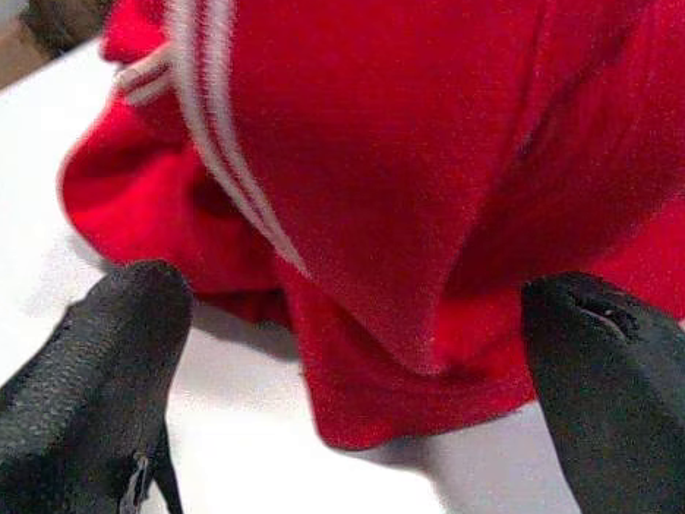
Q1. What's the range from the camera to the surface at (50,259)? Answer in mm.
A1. 290

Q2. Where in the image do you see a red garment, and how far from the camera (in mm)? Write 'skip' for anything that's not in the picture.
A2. (414,116), 74 millimetres

